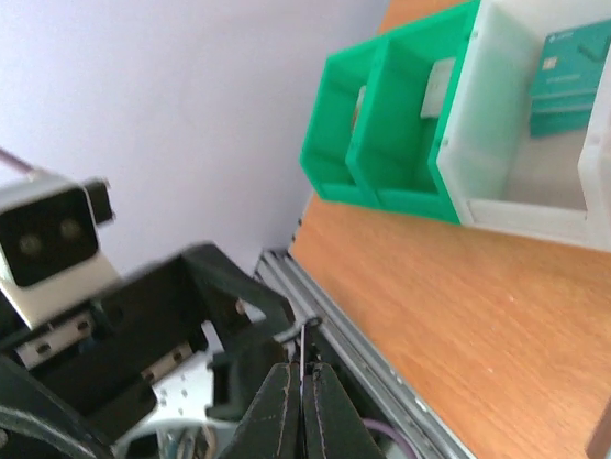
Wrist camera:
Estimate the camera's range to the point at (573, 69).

0.331 m

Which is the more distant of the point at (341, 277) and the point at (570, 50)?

the point at (341, 277)

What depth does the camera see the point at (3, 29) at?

0.495 m

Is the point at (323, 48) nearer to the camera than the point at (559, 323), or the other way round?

the point at (559, 323)

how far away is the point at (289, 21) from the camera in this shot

0.624 m

